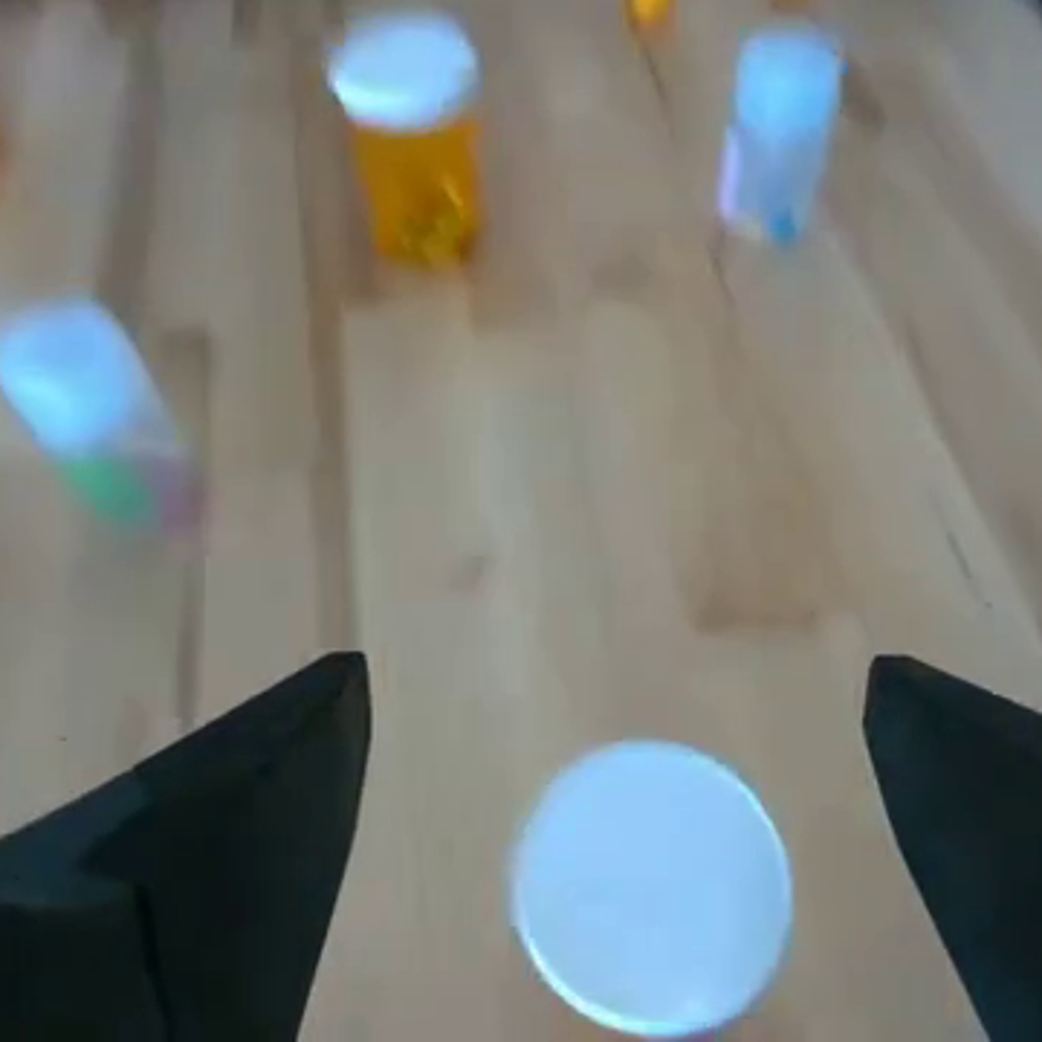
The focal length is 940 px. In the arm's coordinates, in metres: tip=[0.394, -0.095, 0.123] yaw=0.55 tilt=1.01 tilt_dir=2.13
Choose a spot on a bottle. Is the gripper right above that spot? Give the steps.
Bottle: at (403, 59)
Where the gripper would land: (594, 959)
Offset right in the image ≈ -0.052 m
Offset up in the image ≈ 0.241 m
Image right, in the arm's axes = (cos(yaw), sin(yaw)) = (cos(0.55), sin(0.55)) = (0.853, 0.523)
Image up, in the arm's axes = (-sin(yaw), cos(yaw)) = (-0.523, 0.853)
Move = offset right × image right + offset up × image up = -0.052 × (0.853, 0.523) + 0.241 × (-0.523, 0.853) = (-0.170, 0.178) m
Target = tip + move = (0.394, -0.095) + (-0.170, 0.178) = (0.224, 0.083) m
Length of the move = √((-0.170)² + 0.178²) = 0.246 m
Lined up (within 0.02 m)? 0.246 ≥ 0.02, so no
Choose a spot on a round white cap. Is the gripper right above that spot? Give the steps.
Round white cap: at (791, 68)
Where the gripper would land: (594, 959)
Offset right in the image ≈ 0.069 m
Offset up in the image ≈ 0.240 m
Image right, in the arm's axes = (cos(yaw), sin(yaw)) = (cos(0.55), sin(0.55)) = (0.853, 0.523)
Image up, in the arm's axes = (-sin(yaw), cos(yaw)) = (-0.523, 0.853)
Move = offset right × image right + offset up × image up = 0.069 × (0.853, 0.523) + 0.240 × (-0.523, 0.853) = (-0.067, 0.241) m
Target = tip + move = (0.394, -0.095) + (-0.067, 0.241) = (0.327, 0.146) m
Length of the move = √((-0.067)² + 0.241²) = 0.250 m
Lined up (within 0.02 m)? 0.250 ≥ 0.02, so no
